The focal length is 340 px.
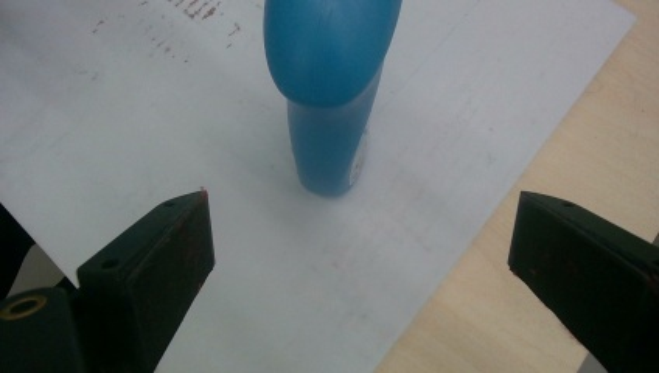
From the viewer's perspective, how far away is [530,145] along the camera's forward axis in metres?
0.290

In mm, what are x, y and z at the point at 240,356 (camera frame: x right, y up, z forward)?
(-70, -135, 265)

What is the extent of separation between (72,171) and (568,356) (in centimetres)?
44.7

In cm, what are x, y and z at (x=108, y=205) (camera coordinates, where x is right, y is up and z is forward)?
(-19.7, -1.8, 29.9)

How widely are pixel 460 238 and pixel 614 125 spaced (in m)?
0.175

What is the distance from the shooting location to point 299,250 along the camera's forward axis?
279 mm

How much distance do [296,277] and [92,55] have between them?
302 mm

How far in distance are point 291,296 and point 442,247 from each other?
12.8 cm

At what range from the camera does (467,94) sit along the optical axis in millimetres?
305

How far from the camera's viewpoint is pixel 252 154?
11.83 inches

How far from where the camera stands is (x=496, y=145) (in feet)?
0.959

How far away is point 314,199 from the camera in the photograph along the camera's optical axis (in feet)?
0.948

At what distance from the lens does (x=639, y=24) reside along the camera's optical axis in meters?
0.314

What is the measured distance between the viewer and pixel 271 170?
0.297 metres
